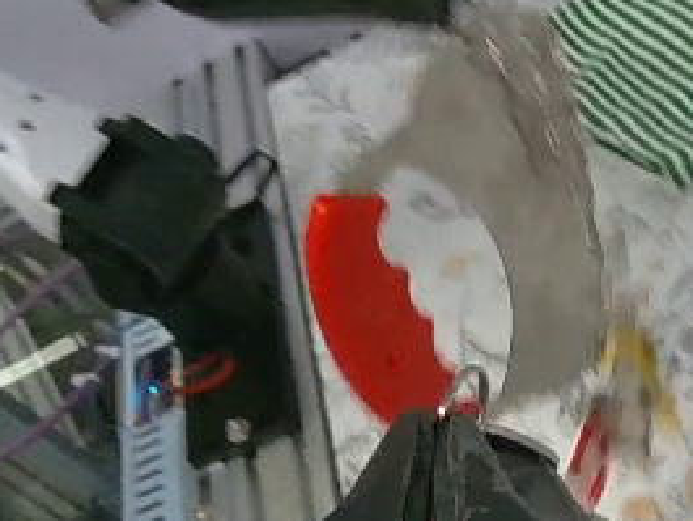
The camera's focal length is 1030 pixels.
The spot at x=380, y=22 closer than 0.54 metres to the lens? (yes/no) yes
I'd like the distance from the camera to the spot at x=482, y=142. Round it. 0.24 metres
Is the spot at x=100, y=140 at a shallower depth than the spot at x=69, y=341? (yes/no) yes
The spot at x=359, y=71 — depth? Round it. 0.77 metres
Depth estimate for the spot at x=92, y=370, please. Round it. 0.68 metres
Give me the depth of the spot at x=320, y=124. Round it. 0.75 metres
